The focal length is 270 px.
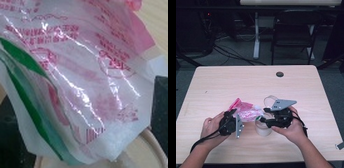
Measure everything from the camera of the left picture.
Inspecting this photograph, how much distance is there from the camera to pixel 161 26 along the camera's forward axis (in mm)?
345

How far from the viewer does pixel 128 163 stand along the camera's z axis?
16.0 centimetres

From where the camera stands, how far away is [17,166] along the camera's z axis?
72 mm

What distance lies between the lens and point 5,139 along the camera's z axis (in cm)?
7.0

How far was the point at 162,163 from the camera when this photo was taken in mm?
140

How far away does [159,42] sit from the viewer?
1.071 ft
